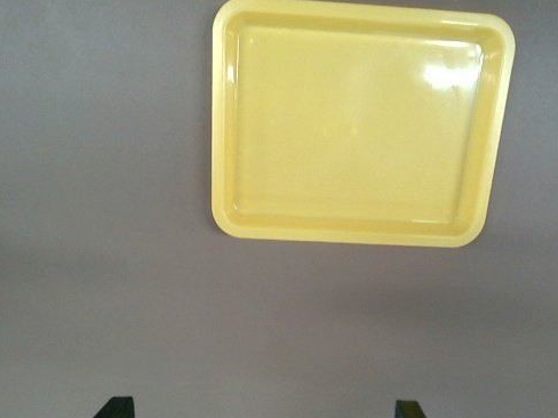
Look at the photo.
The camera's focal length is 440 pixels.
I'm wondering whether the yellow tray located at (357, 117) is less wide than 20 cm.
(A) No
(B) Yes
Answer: (A)
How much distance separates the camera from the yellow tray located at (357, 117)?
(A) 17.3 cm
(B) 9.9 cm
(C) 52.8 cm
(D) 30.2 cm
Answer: (C)
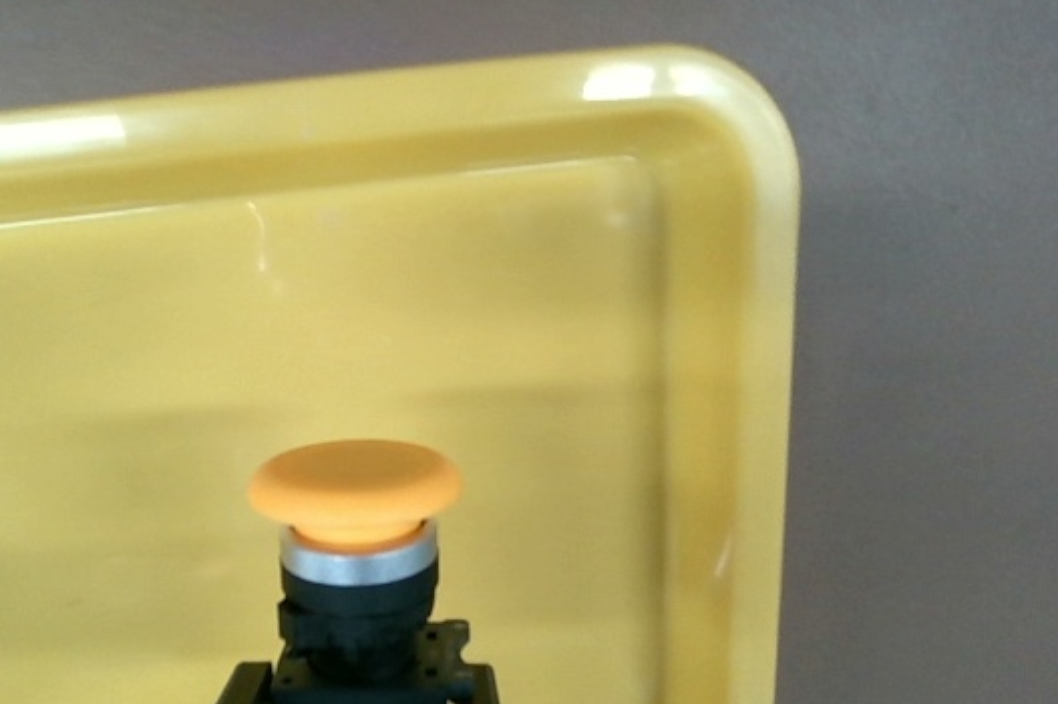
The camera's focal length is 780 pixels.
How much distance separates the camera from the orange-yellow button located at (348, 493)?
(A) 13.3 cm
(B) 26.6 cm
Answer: (A)
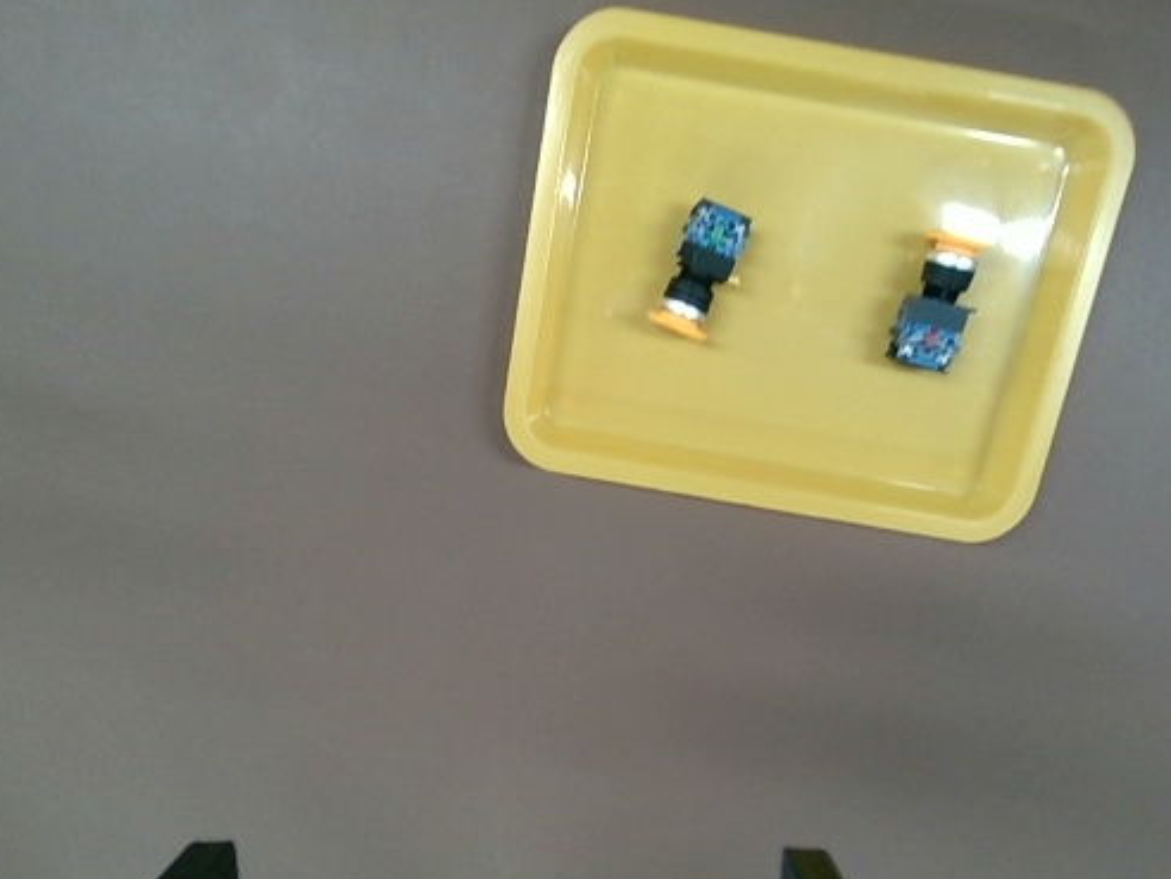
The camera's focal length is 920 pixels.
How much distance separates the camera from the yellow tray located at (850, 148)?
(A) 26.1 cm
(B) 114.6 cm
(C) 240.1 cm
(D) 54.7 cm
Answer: (D)
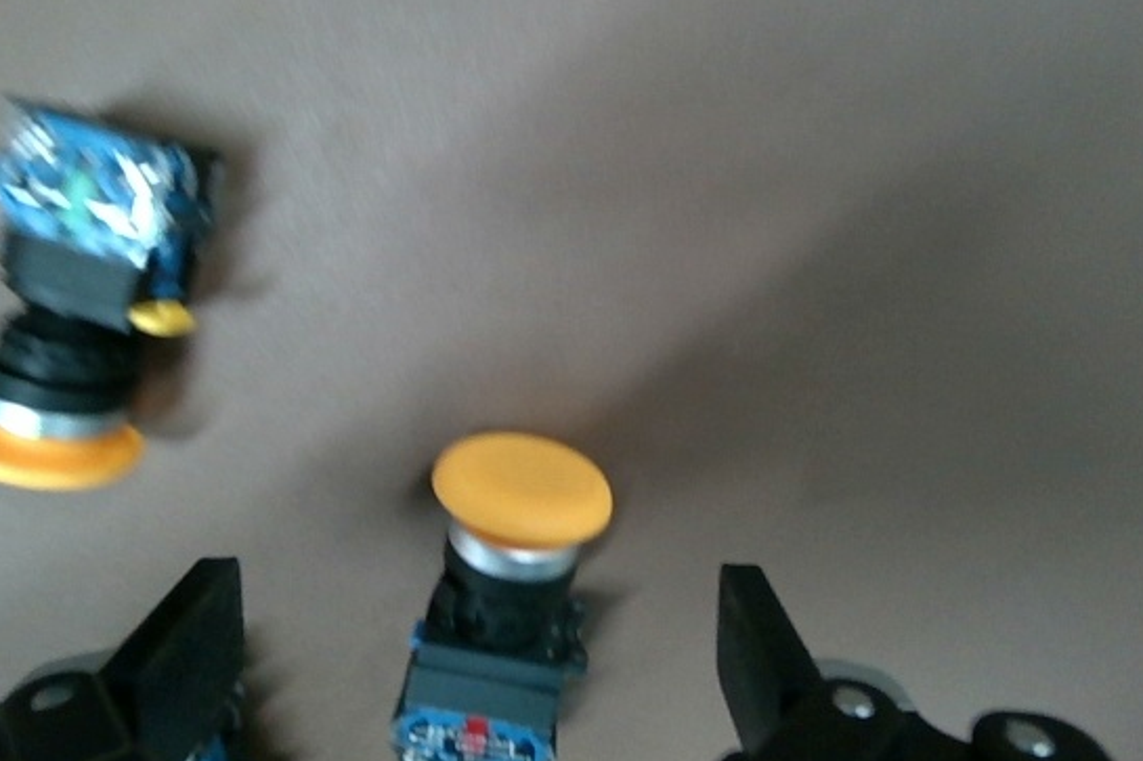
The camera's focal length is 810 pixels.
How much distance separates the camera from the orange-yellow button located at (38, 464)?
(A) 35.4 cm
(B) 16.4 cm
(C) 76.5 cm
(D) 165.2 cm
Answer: (B)
